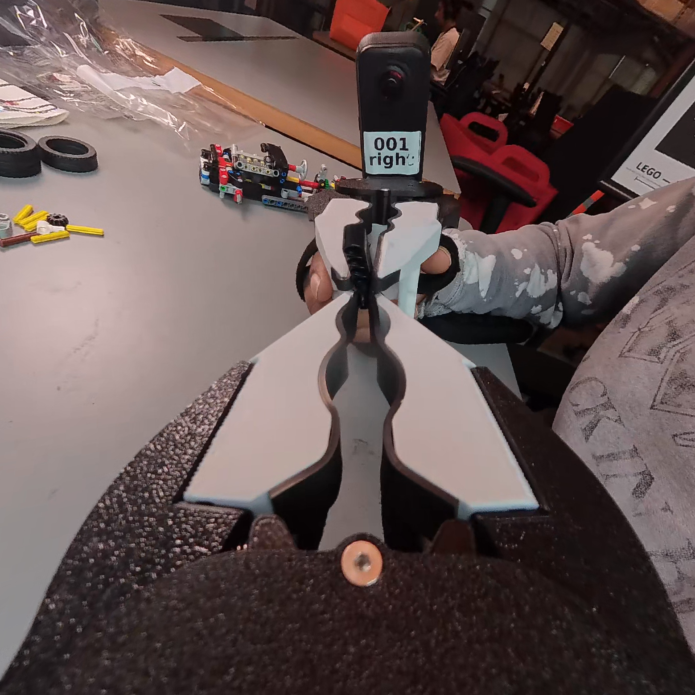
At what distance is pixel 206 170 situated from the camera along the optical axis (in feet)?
1.290

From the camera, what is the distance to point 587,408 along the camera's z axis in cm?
26.0

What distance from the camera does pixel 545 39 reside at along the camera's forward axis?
14.466 ft

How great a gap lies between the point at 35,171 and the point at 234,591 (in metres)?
0.411

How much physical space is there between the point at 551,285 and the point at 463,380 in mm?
344

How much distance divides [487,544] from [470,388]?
0.037m

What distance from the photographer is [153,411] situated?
216 mm

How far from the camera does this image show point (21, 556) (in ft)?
0.516

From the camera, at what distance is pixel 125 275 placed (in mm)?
278

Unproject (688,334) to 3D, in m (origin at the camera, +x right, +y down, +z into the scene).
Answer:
(0.221, -0.009, 0.222)

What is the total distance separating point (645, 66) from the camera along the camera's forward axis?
4341 mm

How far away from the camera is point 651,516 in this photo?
0.657 ft

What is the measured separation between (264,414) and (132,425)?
0.162m

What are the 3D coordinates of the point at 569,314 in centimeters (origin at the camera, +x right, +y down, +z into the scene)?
(24.9, -3.8, 38.9)

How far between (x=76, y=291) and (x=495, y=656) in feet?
0.985

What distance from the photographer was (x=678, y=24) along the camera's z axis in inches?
161.67

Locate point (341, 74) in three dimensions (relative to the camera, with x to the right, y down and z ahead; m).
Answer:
(-0.016, -0.845, 1.073)

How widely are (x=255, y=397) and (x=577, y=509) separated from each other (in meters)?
0.069
